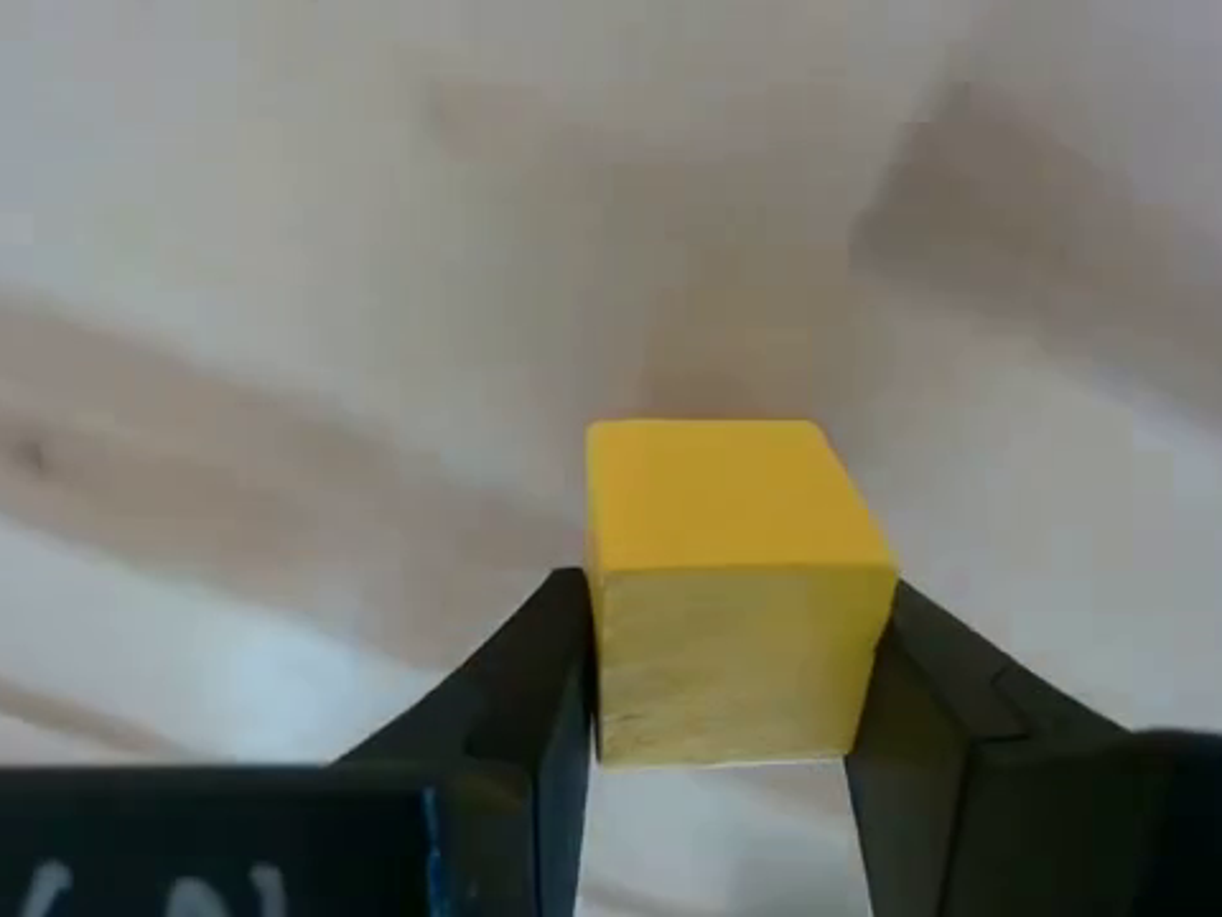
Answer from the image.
Jaw opening for the yellow block? (Unit: meters) Round it.
0.03 m
In this picture, how far from the camera is the yellow block? (Unit: meters) Round it.
0.09 m
